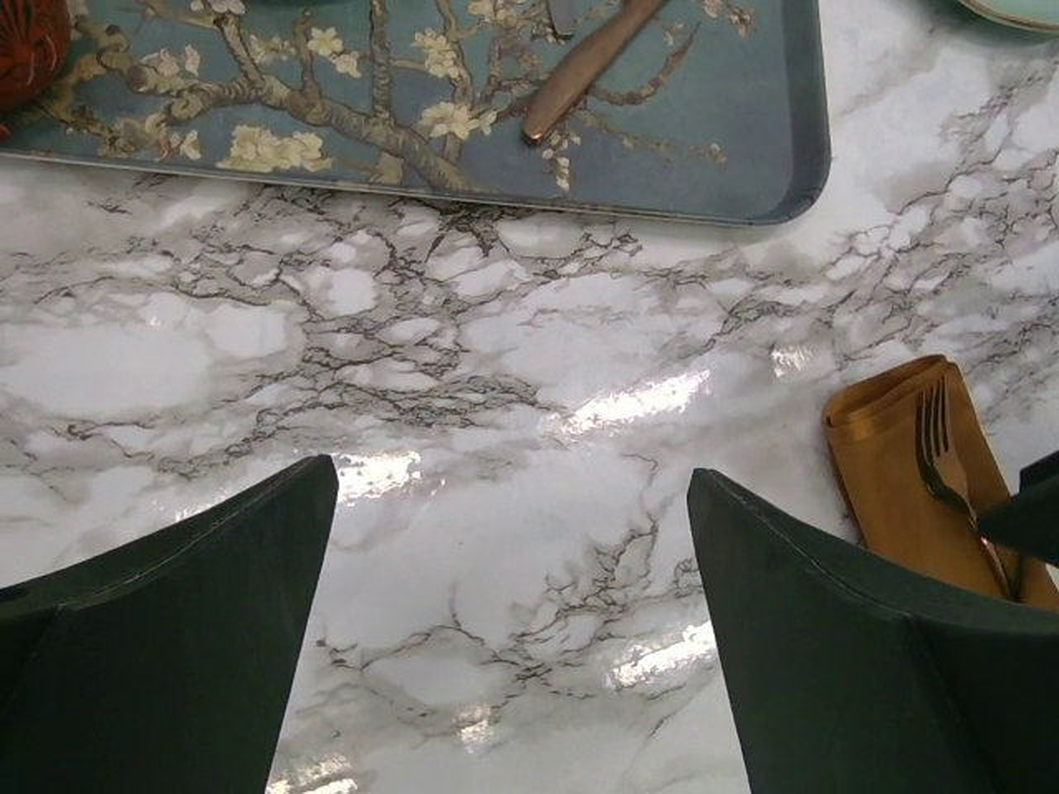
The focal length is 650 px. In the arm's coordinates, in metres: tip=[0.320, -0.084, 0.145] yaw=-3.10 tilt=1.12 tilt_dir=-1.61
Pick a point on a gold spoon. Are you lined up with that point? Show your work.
Gold spoon: pixel (586, 62)
Where the gripper would land if lowered vertically: (466, 520)
Error right in the picture ≈ 0.051 m
Error up in the picture ≈ 0.217 m
Picture right, in the arm's axes = (cos(yaw), sin(yaw)) = (cos(-3.10), sin(-3.10)) = (-0.999, -0.042)
Picture up, in the arm's axes = (-sin(yaw), cos(yaw)) = (0.042, -0.999)
Move = error right × picture right + error up × picture up = 0.051 × (-0.999, -0.042) + 0.217 × (0.042, -0.999) = (-0.042, -0.219) m
New position = tip + move = (0.320, -0.084) + (-0.042, -0.219) = (0.278, -0.303) m
Distance to move = √((-0.042)² + (-0.219)²) = 0.223 m
Lined up (within 0.02 m)? 0.223 ≥ 0.02, so no
